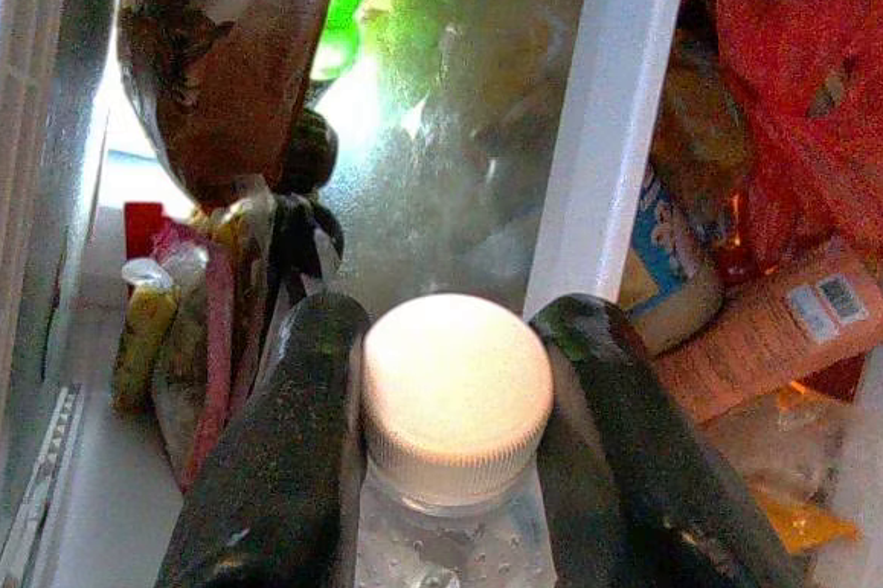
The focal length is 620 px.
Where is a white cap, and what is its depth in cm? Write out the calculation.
Position in the image: (456, 369)
Opposite edges: (457, 294), (457, 503)
Apparent size = 503 − 294 = 209 px
Physical size ≈ 3.0 cm
Depth = focal length × physical size / apparent size = 620 × 3.0 / 209 = 8.9 cm
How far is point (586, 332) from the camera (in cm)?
8.5
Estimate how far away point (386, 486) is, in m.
0.09
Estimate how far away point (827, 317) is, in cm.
28.9
